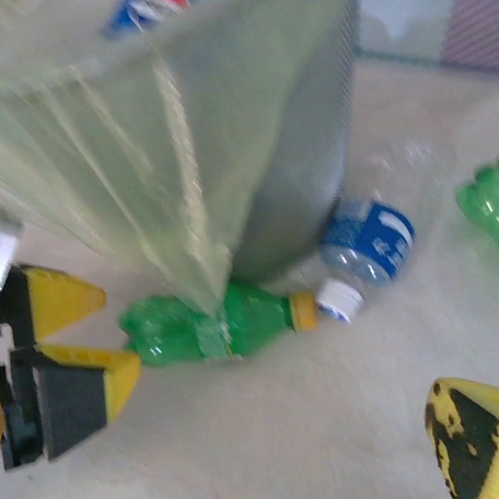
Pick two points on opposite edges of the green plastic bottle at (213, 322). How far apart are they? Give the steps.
Physical span ≈ 15.3 cm
Endpoints: (126, 332), (314, 311)
Span in pixels = √((314 - 126)² + (332 - 311)²) = 189 px
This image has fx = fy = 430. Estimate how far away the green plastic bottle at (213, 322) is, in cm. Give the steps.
Distance = focal length × physical span / span in pixels = 430 × 15.3 / 189 = 34.8 cm
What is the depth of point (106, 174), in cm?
18.6
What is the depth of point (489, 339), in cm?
32.1
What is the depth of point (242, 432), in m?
0.344
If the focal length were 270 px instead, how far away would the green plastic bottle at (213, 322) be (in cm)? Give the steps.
Distance = focal length × physical span / span in pixels = 270 × 15.3 / 189 = 21.9 cm
